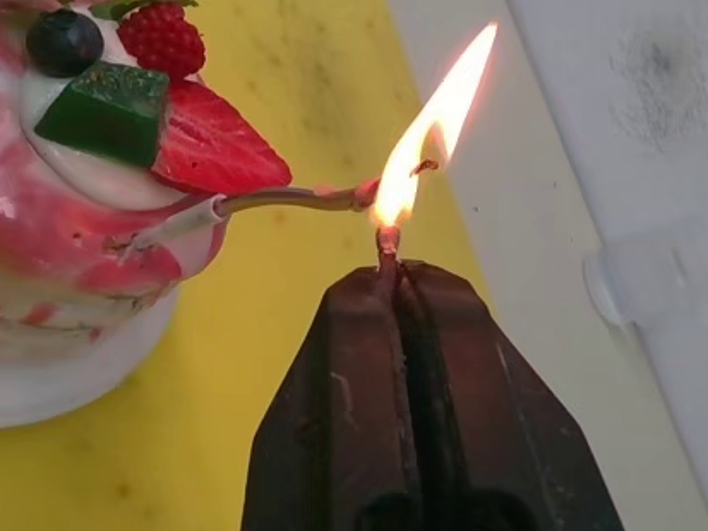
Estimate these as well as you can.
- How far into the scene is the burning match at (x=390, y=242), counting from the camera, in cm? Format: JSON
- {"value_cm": 11}
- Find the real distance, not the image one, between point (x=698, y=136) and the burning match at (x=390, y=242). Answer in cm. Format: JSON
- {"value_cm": 57}
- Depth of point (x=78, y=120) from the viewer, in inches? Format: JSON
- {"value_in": 5}
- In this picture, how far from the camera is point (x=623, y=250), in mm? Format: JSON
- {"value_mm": 567}
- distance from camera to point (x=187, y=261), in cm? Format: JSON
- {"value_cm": 15}
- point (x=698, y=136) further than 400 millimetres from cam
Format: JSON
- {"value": true}
